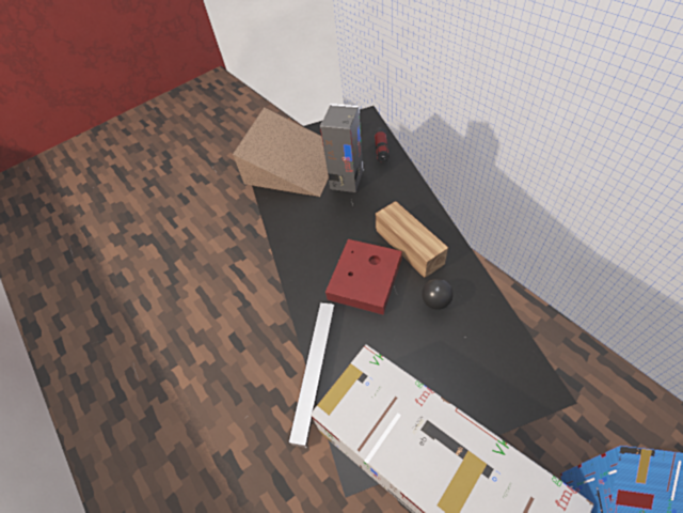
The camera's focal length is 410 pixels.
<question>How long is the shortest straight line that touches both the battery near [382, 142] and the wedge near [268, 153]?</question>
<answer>~6.1 cm</answer>
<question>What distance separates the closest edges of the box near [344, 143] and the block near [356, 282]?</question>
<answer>~11.4 cm</answer>
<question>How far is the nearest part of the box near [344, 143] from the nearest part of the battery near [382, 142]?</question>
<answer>~3.1 cm</answer>
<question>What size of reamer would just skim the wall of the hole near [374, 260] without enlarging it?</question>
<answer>~1.7 cm</answer>
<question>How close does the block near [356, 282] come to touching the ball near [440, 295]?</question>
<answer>~4.2 cm</answer>
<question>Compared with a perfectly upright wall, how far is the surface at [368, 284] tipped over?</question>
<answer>~90 deg</answer>
